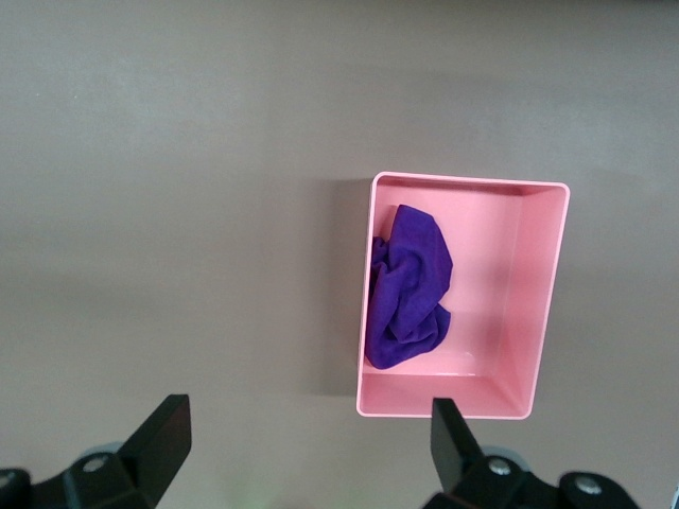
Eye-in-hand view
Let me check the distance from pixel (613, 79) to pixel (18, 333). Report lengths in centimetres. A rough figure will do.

Around 92cm.

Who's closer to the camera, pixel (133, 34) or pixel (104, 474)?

Pixel (104, 474).

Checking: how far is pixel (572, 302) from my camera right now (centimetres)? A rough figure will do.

Around 63cm.

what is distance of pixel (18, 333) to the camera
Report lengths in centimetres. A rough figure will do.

Around 60cm.

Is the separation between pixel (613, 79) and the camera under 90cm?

Yes.

